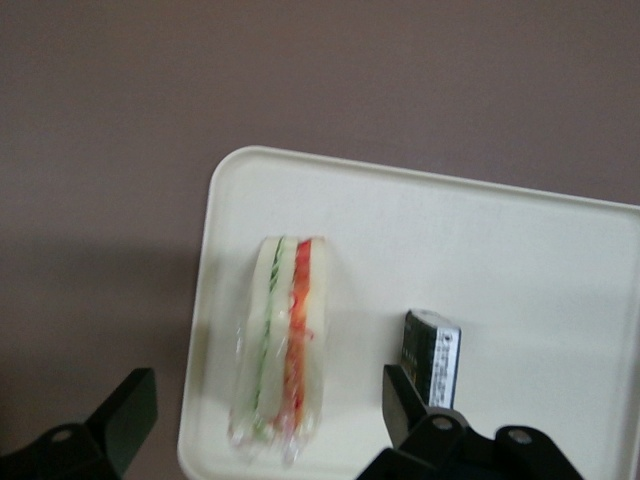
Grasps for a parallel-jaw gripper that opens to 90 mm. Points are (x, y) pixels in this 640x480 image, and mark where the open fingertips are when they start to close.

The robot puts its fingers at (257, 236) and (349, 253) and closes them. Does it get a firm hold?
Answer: No

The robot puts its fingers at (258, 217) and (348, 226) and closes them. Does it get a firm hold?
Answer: No

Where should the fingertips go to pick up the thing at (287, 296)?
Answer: [[212, 383], [345, 389]]

